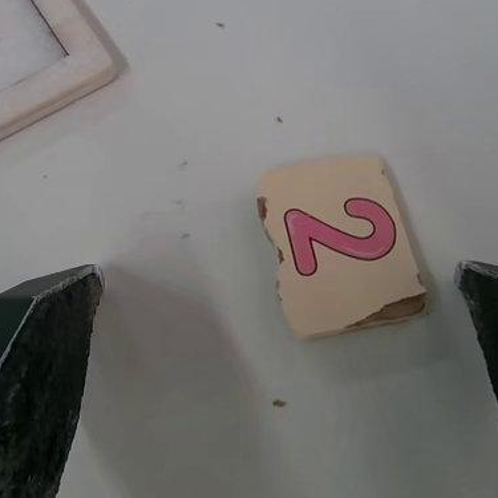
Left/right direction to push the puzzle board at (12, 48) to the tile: right.
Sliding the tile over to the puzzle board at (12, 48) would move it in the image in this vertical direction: up.
